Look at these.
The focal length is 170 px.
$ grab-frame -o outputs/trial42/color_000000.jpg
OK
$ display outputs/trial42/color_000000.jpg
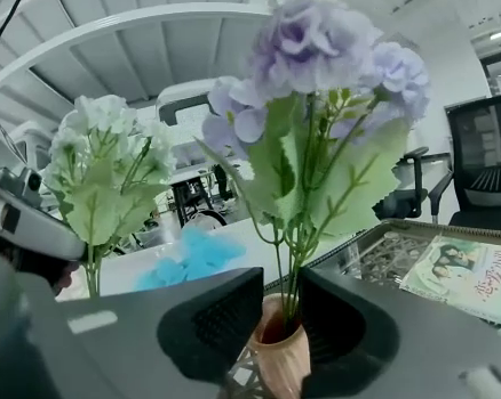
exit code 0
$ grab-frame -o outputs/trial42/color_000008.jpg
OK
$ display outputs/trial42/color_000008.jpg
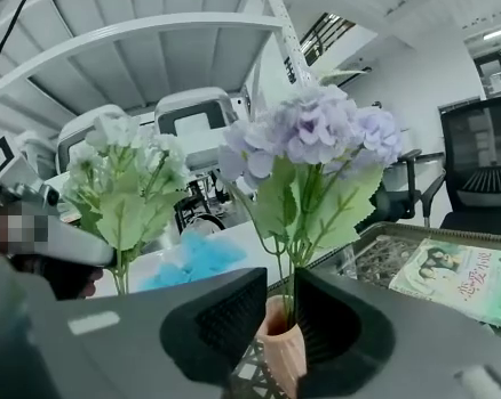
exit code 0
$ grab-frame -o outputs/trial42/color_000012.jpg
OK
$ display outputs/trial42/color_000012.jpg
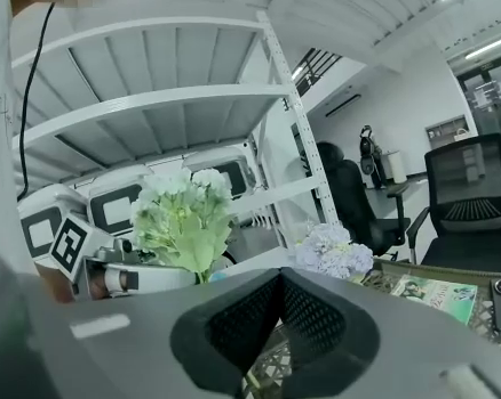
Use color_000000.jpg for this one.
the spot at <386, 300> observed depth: 2.0 inches
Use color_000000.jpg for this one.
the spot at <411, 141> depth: 97.7 inches
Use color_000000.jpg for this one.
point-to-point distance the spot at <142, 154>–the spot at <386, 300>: 8.6 inches
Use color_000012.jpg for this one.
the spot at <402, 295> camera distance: 12.6 inches
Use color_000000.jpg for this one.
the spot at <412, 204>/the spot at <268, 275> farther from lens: the spot at <412, 204>
